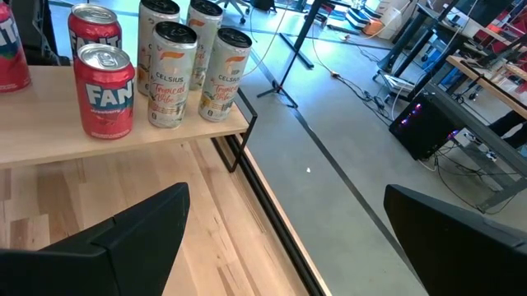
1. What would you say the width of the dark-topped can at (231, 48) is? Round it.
about 0.05 m
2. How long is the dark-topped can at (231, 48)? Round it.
about 0.16 m
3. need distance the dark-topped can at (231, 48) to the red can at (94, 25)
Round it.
about 0.19 m
